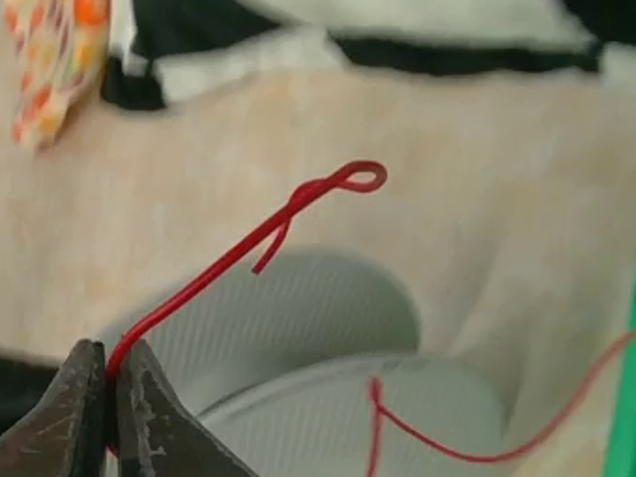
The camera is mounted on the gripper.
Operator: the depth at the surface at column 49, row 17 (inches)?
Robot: 25.4 inches
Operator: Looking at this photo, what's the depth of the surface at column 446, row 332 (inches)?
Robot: 17.6 inches
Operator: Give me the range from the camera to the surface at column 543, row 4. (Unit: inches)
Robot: 13.5 inches
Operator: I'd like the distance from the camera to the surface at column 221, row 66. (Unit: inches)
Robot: 20.5 inches
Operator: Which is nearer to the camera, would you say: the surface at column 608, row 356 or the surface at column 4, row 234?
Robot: the surface at column 608, row 356
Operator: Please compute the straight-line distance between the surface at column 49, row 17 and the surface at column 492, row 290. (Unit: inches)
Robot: 16.8 inches
